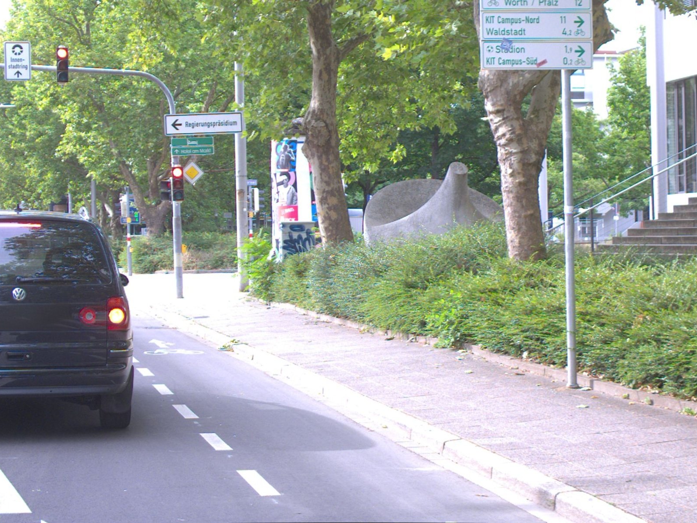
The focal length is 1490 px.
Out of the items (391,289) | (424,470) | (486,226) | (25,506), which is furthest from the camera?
(486,226)

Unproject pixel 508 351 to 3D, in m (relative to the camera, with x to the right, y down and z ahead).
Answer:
(1.68, 0.93, 15.71)

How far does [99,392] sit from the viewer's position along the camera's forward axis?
10.8 metres

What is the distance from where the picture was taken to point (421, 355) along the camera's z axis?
16509 mm

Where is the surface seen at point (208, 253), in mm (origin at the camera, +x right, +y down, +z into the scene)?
(-5472, -321, 58565)

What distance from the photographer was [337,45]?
26.3 meters

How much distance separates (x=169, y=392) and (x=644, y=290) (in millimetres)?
4705

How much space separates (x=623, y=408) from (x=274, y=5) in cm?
1515

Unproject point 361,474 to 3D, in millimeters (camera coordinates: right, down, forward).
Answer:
(85, 1379, 9746)

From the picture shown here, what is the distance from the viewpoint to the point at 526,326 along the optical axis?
14878mm

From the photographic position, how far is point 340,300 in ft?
77.2

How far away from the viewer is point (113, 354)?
10.8 metres

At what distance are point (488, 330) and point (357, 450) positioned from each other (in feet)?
16.7

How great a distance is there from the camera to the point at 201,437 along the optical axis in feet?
38.2

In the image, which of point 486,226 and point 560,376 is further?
point 486,226

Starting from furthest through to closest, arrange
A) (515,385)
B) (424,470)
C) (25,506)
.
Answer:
(515,385), (424,470), (25,506)

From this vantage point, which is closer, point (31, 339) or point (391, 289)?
point (31, 339)

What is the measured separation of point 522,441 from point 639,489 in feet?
6.68

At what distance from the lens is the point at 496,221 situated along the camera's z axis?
21503 mm

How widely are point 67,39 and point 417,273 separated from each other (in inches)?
1601

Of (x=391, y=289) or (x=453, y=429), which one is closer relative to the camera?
(x=453, y=429)

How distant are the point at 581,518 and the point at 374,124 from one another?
22.2 m

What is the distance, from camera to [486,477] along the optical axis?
32.0 feet
